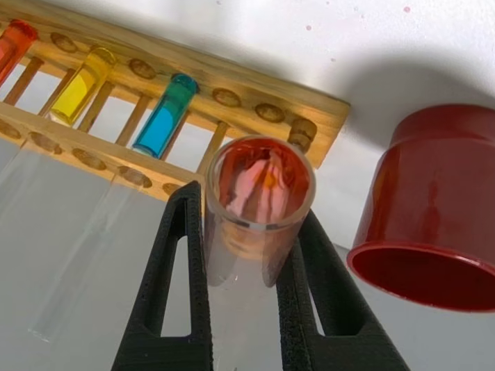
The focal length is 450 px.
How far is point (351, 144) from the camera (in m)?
0.302
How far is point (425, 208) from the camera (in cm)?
21.1
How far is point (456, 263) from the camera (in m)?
0.257
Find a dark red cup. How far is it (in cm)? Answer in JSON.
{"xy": [447, 203], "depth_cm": 20.7}
